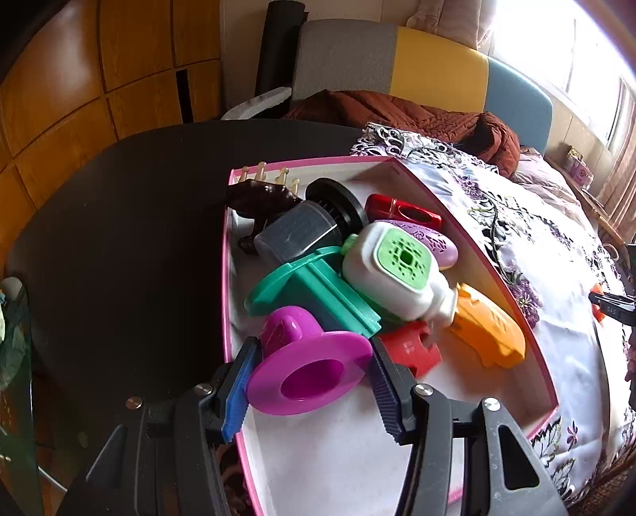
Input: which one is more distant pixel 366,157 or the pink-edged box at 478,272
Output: pixel 366,157
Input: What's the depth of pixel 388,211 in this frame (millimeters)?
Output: 191
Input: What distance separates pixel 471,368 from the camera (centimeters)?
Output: 13.2
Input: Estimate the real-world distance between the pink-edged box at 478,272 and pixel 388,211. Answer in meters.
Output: 0.091
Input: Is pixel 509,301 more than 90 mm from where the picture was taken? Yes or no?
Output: yes
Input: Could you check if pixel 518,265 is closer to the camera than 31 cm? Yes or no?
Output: yes
